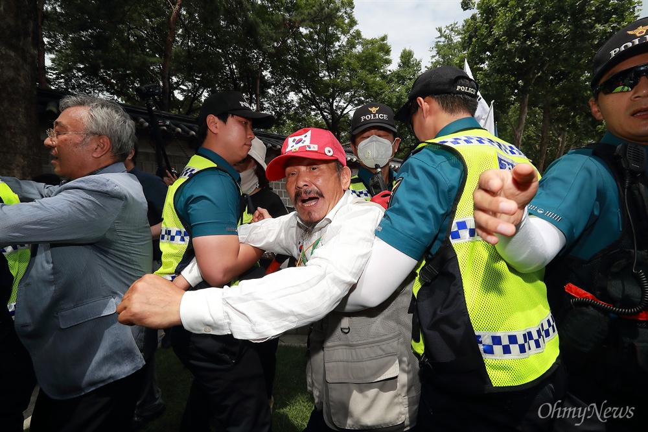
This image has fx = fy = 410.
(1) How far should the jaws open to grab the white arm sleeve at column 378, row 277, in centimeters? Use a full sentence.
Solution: The estimated width of the white arm sleeve at column 378, row 277 is 8.9 centimeters.
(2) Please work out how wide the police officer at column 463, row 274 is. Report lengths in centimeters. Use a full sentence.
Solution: The real width of the police officer at column 463, row 274 is roughly 45.6 centimeters.
